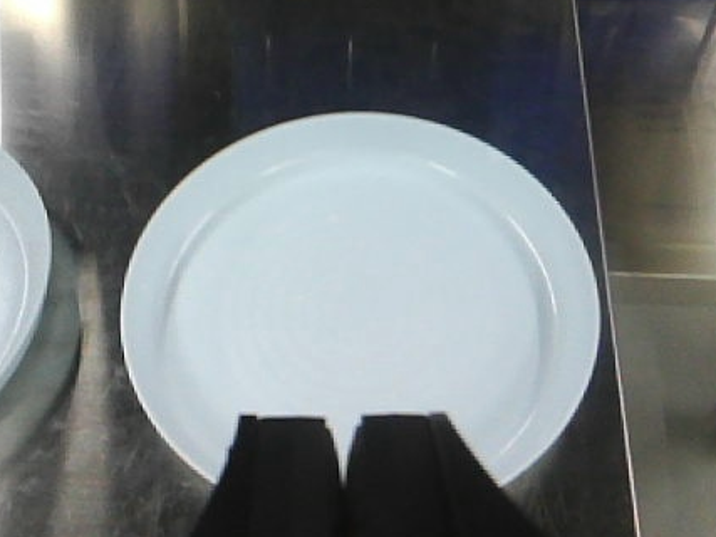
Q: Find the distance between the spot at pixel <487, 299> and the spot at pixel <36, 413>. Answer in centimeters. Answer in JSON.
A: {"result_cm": 18.1}
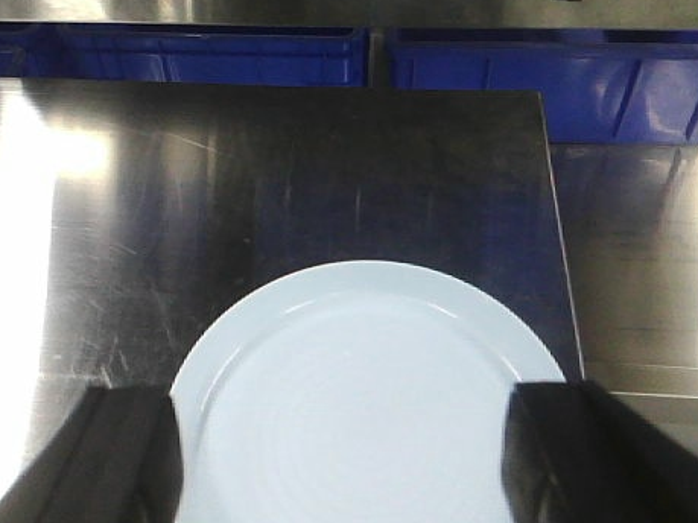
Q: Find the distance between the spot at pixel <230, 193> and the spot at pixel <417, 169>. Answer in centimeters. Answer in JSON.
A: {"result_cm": 11.7}
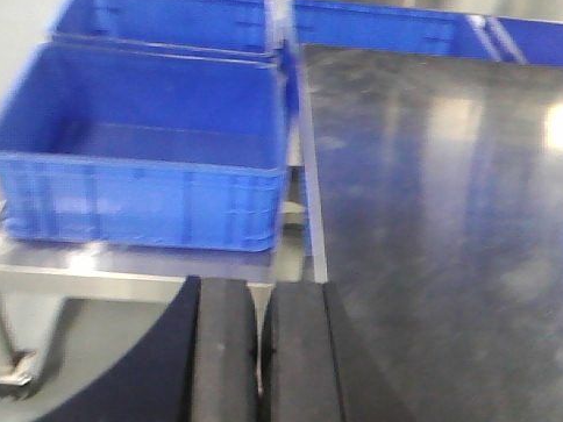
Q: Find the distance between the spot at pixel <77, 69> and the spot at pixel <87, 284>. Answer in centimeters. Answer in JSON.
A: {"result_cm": 39.9}
